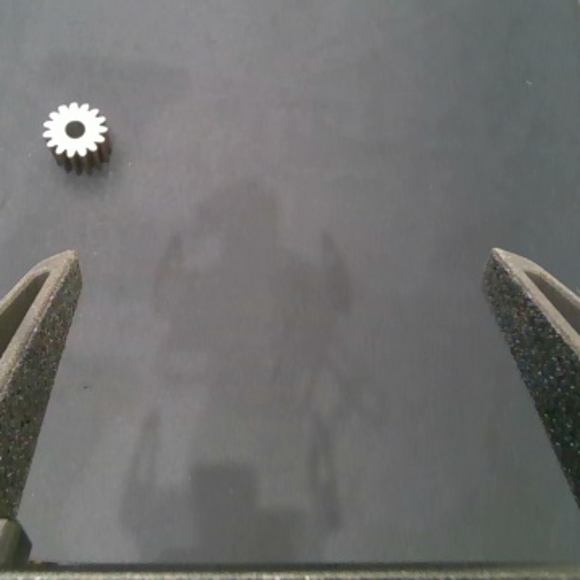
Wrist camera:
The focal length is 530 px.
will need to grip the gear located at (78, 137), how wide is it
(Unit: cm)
roughly 4 centimetres

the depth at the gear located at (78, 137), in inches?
roughly 14 inches

